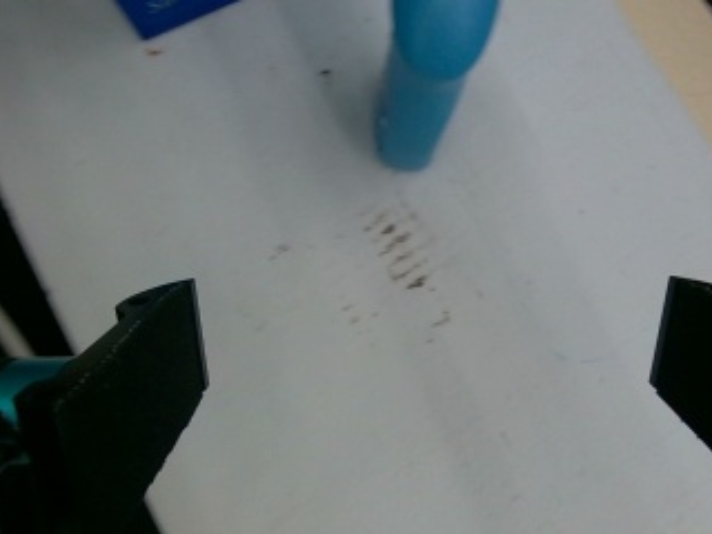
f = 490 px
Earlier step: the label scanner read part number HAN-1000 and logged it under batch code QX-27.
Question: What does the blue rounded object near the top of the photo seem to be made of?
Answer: It seems to be made of plastic.

Question: How far into the scene is the spot at [90, 328], counting from the camera (m)? A rough figure will do. Just the number.
Answer: 0.35

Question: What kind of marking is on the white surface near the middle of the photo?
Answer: a row of short brown scuff marks

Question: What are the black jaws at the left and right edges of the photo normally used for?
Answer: gripping and holding objects

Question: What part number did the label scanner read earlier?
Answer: The label scanner read part number HAN-1000.

Question: Camera-to-spot at [428, 78] range (m)? A rough figure will do. Just the number.
Answer: 0.23

Question: Guess how far the spot at [94, 285] is from the lens. Give it in m. A rough figure will do. Just the number.
Answer: 0.36

Question: For the log: distance between the spot at [107, 285] and the spot at [428, 78] (m)? A rough figure will do. Just the number.
Answer: 0.27

